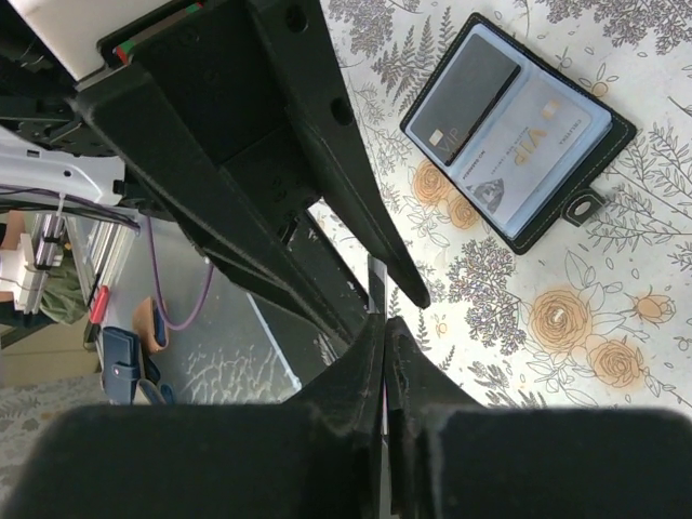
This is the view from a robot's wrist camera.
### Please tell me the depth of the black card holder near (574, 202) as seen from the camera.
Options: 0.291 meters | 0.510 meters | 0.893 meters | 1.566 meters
0.291 meters

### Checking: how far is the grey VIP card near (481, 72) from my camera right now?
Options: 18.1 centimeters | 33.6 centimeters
33.6 centimeters

